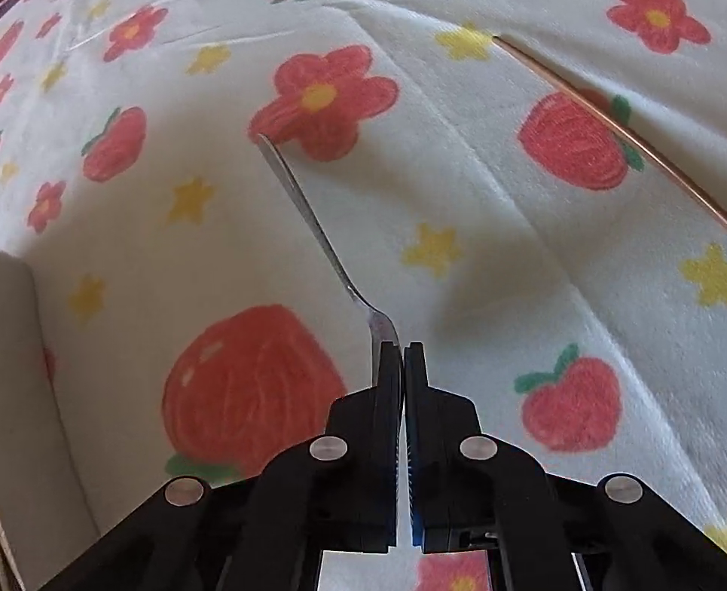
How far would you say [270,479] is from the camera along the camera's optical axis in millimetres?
76

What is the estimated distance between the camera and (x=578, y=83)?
0.171m

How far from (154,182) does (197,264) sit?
0.057 meters

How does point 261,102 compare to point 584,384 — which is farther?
point 261,102

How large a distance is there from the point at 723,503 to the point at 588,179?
13.6cm

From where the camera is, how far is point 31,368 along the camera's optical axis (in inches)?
7.23

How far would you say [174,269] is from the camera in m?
0.192

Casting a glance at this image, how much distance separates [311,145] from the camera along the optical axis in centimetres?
19.2

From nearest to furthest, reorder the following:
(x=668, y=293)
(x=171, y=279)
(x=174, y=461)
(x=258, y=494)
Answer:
1. (x=258, y=494)
2. (x=668, y=293)
3. (x=174, y=461)
4. (x=171, y=279)

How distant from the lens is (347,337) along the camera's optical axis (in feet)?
0.543

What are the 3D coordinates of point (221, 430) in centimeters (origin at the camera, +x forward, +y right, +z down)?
(16.7, -5.4, 5.3)

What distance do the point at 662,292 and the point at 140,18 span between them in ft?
1.180

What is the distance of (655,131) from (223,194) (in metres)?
0.190

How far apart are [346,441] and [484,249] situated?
0.100 metres

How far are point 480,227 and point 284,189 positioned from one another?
82mm

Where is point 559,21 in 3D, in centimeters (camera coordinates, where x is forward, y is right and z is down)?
(18.2, 9.4, -13.2)

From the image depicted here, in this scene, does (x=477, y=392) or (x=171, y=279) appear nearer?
(x=477, y=392)

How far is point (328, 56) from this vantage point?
0.677 feet

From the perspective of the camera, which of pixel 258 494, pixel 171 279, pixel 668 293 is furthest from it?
pixel 171 279

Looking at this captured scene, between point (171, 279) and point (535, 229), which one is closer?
point (535, 229)

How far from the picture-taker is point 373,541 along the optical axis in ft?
0.231

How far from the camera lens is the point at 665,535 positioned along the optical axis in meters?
0.053

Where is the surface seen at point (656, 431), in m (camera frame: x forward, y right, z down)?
(0.130, 0.098, 0.049)
